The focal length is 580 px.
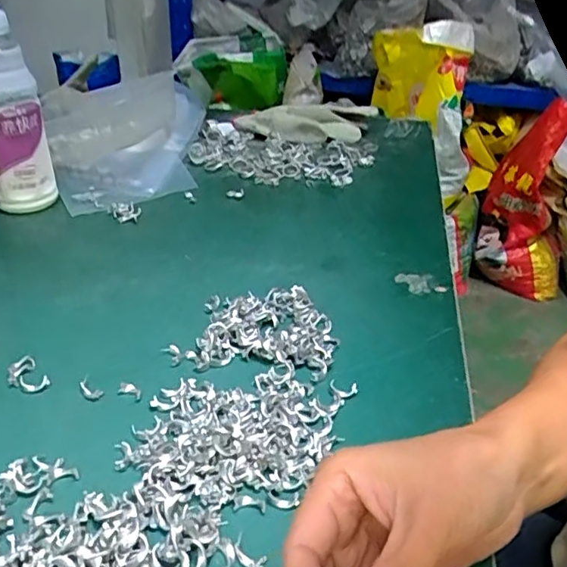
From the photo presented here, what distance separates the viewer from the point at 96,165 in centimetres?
70.6

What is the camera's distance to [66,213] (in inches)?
25.24

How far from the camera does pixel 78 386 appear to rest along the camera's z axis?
1.336 feet

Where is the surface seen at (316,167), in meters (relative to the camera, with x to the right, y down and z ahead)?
(0.042, -0.148, 0.741)

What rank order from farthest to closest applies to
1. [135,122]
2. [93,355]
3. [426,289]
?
[135,122], [426,289], [93,355]

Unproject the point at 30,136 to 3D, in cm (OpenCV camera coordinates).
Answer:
(-26.0, -15.1, 59.4)

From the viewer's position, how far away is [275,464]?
1.138 ft

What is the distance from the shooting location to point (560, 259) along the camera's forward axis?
1.826m

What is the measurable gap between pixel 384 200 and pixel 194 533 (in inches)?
18.57

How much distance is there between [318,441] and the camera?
36.6cm

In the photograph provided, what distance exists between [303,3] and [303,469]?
1.815 metres

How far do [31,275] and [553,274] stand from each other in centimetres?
170.0

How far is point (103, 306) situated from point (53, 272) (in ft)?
0.243

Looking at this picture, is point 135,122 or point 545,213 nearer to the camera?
point 135,122

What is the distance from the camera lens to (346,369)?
424mm

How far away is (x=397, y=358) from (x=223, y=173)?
1.303ft

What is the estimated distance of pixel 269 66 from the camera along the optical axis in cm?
175.1

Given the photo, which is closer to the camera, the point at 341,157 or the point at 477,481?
the point at 477,481

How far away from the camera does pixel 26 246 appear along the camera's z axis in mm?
579

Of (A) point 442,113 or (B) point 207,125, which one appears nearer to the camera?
(B) point 207,125

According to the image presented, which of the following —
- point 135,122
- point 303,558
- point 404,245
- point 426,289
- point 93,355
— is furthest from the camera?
point 135,122

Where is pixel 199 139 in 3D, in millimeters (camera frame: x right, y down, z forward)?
(-116, -198, 799)
